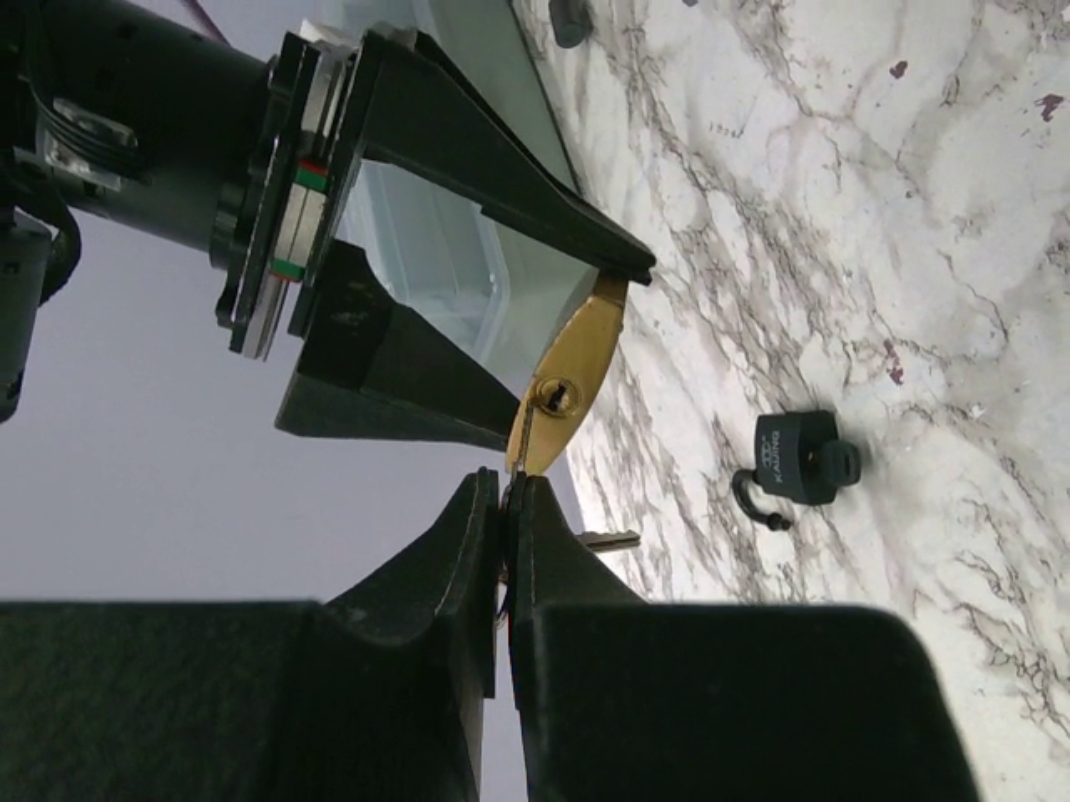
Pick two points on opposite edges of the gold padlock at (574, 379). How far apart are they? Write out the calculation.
Real span ≈ 1.6 cm
Endpoints: (541, 363), (598, 391)
Span in pixels = √((598 − 541)² + (391 − 363)²) = 64 px
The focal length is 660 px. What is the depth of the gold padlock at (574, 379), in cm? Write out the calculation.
Depth = focal length × real span / span in pixels = 660 × 1.6 / 64 = 16.5 cm
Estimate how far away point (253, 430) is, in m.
0.73
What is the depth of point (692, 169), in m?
0.48
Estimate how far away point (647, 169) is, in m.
0.54
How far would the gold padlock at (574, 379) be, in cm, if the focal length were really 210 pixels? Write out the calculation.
Depth = focal length × real span / span in pixels = 210 × 1.6 / 64 = 5.2 cm
